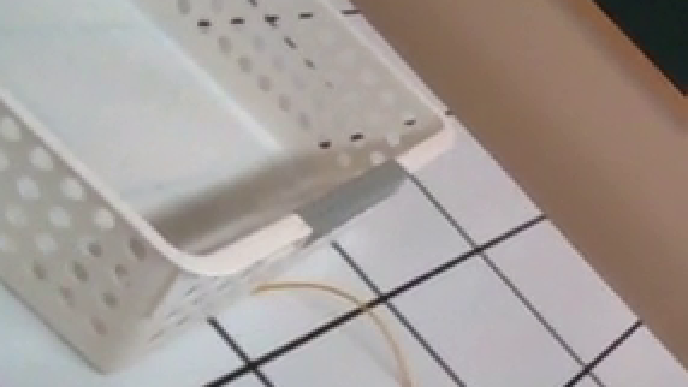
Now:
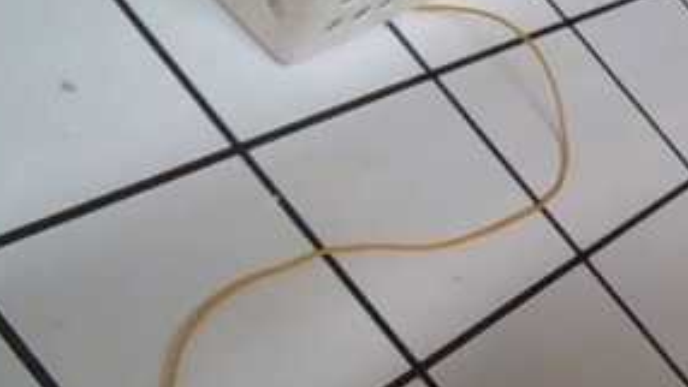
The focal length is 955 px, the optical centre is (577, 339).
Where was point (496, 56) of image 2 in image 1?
[316, 339]
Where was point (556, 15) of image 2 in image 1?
[372, 292]
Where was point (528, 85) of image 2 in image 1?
[349, 366]
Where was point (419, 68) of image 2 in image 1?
[240, 361]
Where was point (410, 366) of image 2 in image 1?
out of view
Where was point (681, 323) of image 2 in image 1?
out of view
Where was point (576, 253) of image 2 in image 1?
out of view
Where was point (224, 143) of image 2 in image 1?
out of view
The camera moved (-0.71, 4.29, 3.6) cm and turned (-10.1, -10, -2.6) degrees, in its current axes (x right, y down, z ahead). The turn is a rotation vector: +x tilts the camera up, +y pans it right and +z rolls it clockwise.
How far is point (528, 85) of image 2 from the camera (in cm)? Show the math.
Match in image 1: (349, 366)
Lens distortion: small
Corrected for the turn = (349, 366) rotated by (10.1, 10, 2.6) degrees = (521, 191)
Disparity in y = 191 - 85 = 106 px
Pixels from centre = 191 - 339 = -148 px
Depth = (focal length * move down - pixels from centre * move ahead) / disparity = (955 * 4.29 - (-148) * 3.6) / 106 = (4096.95 - (-532.8)) / 106 = 4629.75 / 106 = 43.7 cm
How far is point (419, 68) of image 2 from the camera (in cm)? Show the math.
Match in image 1: (240, 361)
Lens distortion: small
Corrected for the turn = (240, 361) rotated by (10.1, 10, 2.6) degrees = (419, 183)
Disparity in y = 183 - 68 = 115 px
Pixels from centre = 183 - 339 = -156 px
Depth = (focal length * move down - pixels from centre * move ahead) / disparity = (955 * 4.29 - (-156) * 3.6) / 115 = (4096.95 - (-561.6)) / 115 = 4658.55 / 115 = 40.5 cm
